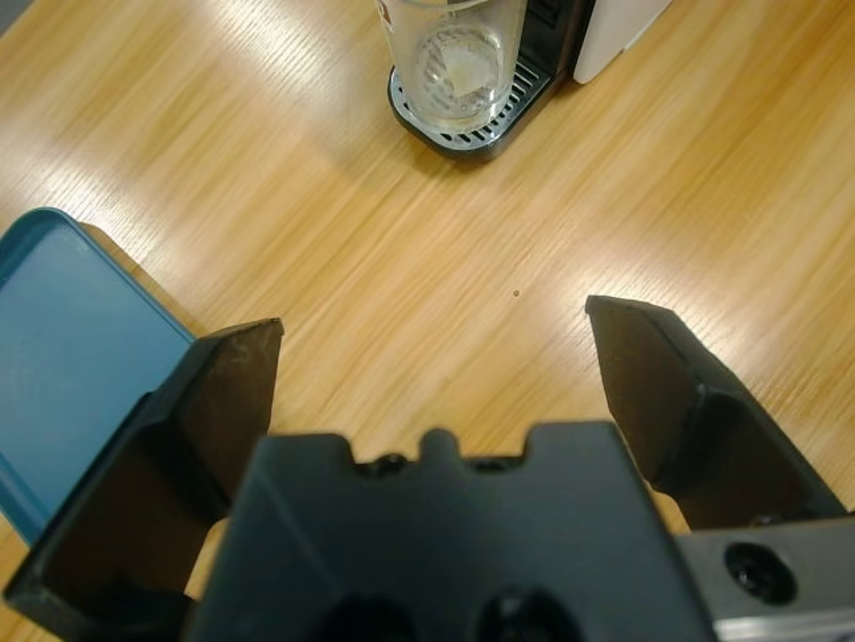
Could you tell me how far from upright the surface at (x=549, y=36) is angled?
1°
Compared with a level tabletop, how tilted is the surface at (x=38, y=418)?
0°
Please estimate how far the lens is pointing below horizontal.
78°
